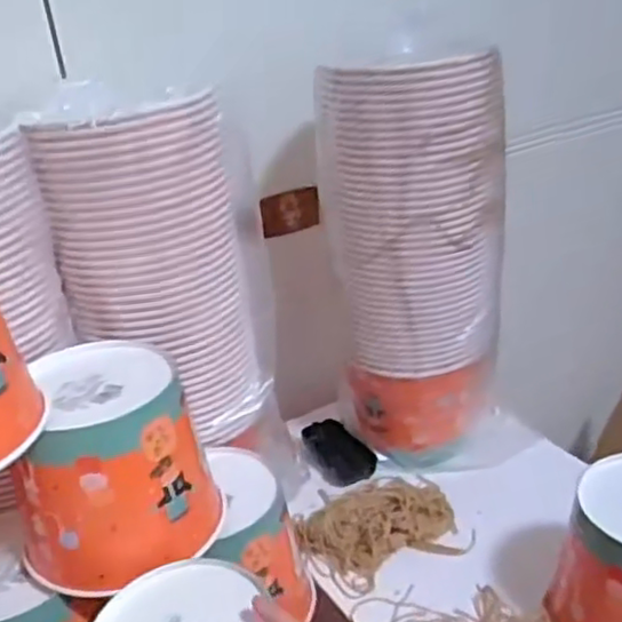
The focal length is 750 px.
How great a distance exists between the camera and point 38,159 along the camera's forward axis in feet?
1.949

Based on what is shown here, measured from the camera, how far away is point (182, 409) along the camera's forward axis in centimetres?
55.2

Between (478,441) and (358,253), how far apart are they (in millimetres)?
276

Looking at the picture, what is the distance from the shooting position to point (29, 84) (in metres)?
0.740

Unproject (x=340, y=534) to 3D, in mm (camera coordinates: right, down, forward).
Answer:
(29, 224, 734)

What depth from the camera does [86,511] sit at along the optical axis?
0.512 metres

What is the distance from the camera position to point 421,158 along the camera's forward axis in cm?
70.0

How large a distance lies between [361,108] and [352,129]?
0.067 ft

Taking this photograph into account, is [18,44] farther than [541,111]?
No

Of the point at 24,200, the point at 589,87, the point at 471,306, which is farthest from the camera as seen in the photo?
the point at 589,87

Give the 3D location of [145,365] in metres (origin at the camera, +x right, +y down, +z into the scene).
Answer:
(-0.127, 0.042, 0.574)

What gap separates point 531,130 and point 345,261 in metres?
0.832

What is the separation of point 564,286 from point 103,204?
109.7 cm

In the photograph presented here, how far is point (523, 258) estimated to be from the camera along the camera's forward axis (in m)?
1.571

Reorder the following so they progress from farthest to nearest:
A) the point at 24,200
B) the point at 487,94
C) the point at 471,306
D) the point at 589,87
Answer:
the point at 589,87 → the point at 471,306 → the point at 487,94 → the point at 24,200

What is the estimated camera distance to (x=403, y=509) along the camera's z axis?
75.5 cm

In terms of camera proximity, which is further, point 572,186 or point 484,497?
point 572,186

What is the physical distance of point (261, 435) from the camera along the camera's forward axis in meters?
0.740

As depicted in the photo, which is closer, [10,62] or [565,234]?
[10,62]

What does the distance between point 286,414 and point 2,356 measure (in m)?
0.495

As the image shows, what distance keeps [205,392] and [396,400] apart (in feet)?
0.788

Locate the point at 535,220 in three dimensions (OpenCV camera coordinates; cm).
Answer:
(44.6, -17.8, 152.0)

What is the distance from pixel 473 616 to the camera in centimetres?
66.2
